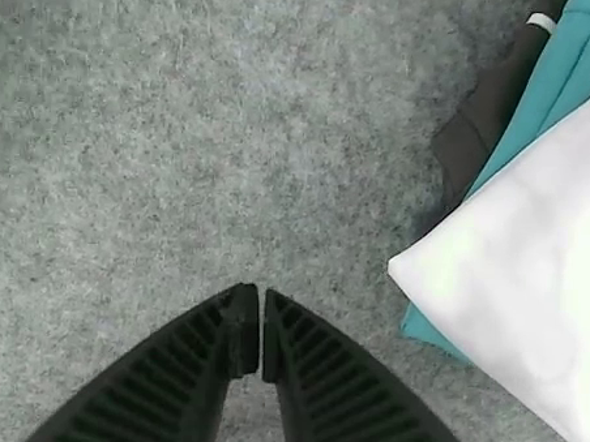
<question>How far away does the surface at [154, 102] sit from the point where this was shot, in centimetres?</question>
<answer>approximately 24 centimetres</answer>
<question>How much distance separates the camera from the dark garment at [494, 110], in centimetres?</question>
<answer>approximately 23 centimetres</answer>
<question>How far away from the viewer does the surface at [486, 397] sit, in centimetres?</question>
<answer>approximately 28 centimetres</answer>
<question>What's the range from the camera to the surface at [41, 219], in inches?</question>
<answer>approximately 10 inches</answer>
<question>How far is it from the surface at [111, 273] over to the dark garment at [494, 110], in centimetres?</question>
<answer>approximately 17 centimetres</answer>
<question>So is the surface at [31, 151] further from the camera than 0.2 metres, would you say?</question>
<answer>yes</answer>
